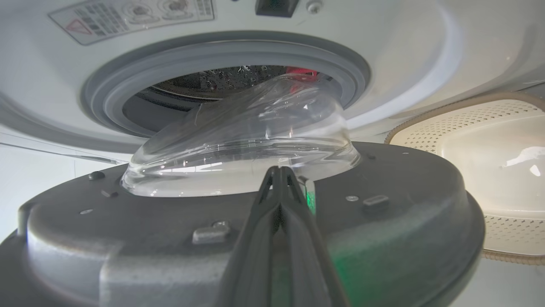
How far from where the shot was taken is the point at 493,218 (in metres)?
0.334

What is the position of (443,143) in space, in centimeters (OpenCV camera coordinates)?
(31.0, -1.5, 36.9)

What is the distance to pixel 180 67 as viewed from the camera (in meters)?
0.132

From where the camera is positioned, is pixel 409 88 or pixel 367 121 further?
pixel 367 121

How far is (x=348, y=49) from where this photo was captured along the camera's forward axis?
0.452 feet

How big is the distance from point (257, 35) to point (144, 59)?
0.068 m

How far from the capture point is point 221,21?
102 millimetres

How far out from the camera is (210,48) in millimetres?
121

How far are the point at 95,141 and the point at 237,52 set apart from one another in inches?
10.09

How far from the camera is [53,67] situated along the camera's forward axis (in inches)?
4.67

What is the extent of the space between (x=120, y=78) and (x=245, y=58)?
0.086m

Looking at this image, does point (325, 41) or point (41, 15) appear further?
point (325, 41)

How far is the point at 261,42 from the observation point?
0.122m

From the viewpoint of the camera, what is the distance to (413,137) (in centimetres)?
35.7

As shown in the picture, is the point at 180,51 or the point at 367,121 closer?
the point at 180,51

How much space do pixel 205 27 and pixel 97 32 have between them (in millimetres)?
52

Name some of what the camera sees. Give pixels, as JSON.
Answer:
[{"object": "glass bowl", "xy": [242, 140]}]

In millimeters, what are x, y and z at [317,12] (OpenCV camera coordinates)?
(23, -69, 102)
